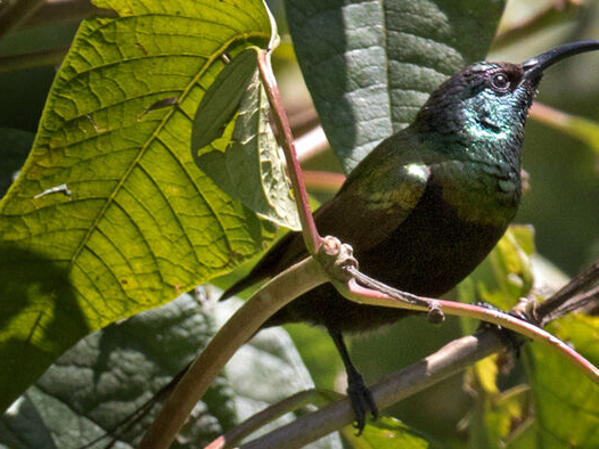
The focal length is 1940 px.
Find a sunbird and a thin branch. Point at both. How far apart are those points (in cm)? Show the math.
Sunbird: at (424, 202), depth ≈ 40.8 cm
Thin branch: at (343, 408), depth ≈ 34.1 cm
Gap in the image plane ≈ 3.7 cm
Depth gap = 40.8 - 34.1 = 6.7 cm
Straight-line distance = √(gap in the image plane² + depth gap²) = √(3.7² + 6.7²) = 7.7 cm
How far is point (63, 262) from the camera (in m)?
0.341
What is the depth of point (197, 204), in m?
0.348
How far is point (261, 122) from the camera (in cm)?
31.2
